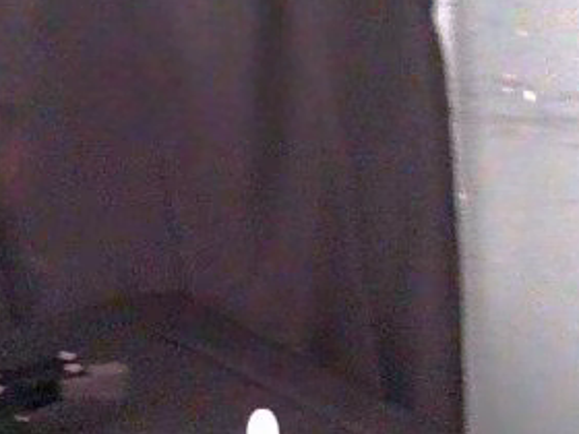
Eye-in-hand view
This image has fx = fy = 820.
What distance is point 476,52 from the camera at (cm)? Maybe 83.8 cm.
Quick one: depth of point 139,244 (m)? 0.803 m or so.
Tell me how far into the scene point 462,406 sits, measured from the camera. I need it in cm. It's roughly 98.8 cm from the lens.
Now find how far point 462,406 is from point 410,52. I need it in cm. Just about 42.8 cm.
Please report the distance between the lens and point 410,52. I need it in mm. About 833 mm from the camera.
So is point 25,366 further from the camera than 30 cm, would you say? Yes
